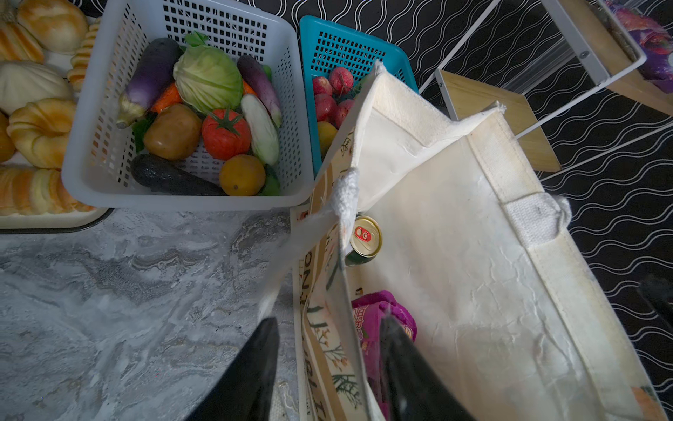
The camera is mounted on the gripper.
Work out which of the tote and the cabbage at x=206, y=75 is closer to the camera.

the tote

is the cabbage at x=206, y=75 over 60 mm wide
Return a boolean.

true

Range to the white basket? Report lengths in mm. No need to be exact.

roughly 435 mm

